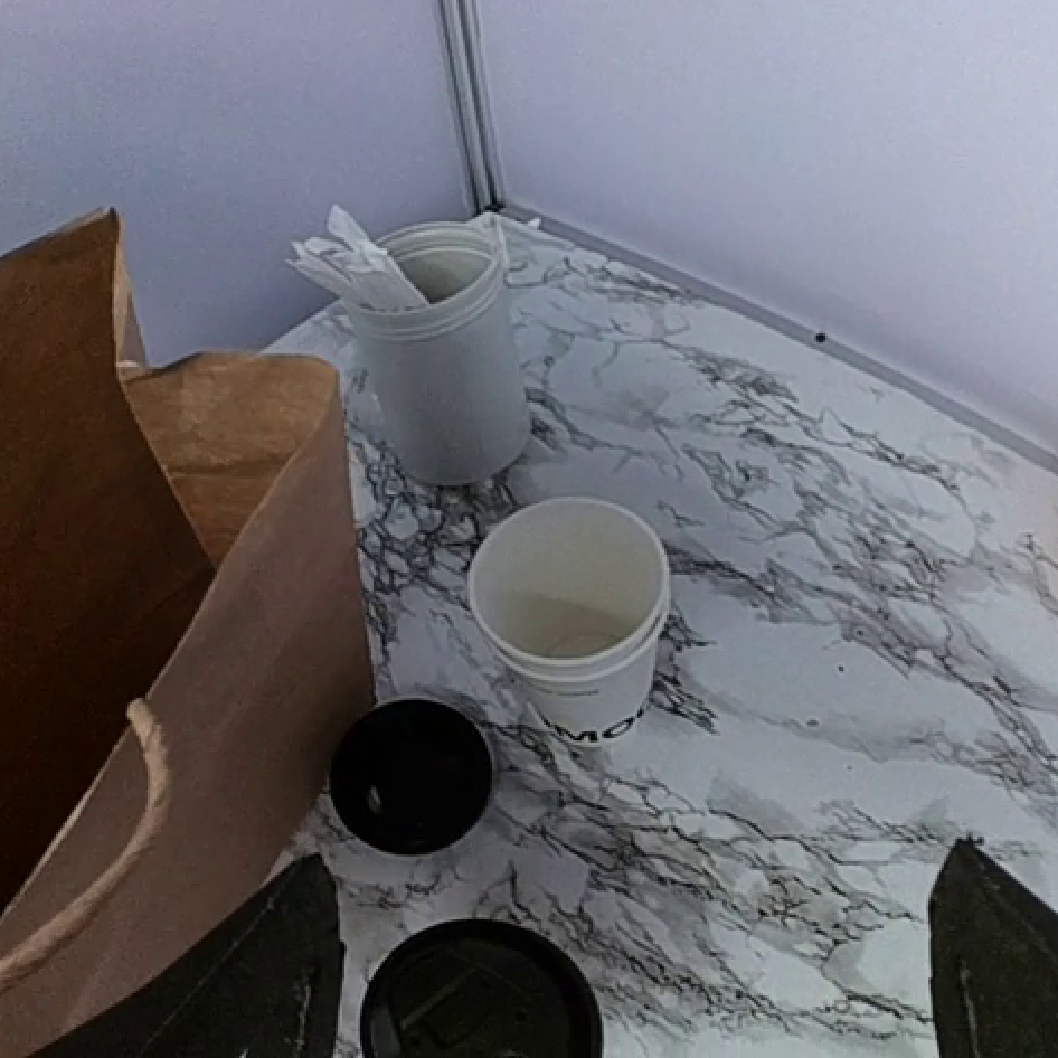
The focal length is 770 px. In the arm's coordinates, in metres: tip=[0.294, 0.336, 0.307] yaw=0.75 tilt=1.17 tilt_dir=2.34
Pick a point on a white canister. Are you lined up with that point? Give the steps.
White canister: pixel (446, 365)
Spot straight below the gripper: (664, 1024)
Gap right in the picture ≈ -0.121 m
Gap up in the picture ≈ 0.354 m
Picture right, in the arm's axes = (cos(yaw), sin(yaw)) = (cos(0.75), sin(0.75)) = (0.732, 0.682)
Picture up, in the arm's axes = (-sin(yaw), cos(yaw)) = (-0.682, 0.732)
Move = gap right × picture right + gap up × picture up = -0.121 × (0.732, 0.682) + 0.354 × (-0.682, 0.732) = (-0.330, 0.177) m
New position = tip + move = (0.294, 0.336) + (-0.330, 0.177) = (-0.036, 0.513) m
Length of the move = √((-0.330)² + 0.177²) = 0.374 m
Lined up (within 0.02 m)? 0.374 ≥ 0.02, so no
